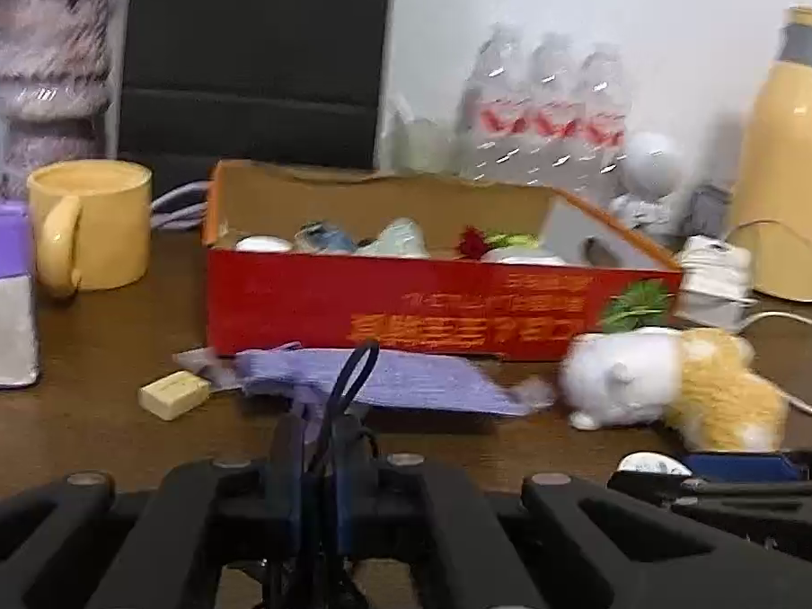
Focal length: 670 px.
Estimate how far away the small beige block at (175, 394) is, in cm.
35.4
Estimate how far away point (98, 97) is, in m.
0.620
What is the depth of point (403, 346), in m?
0.405
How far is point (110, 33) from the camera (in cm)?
64.8
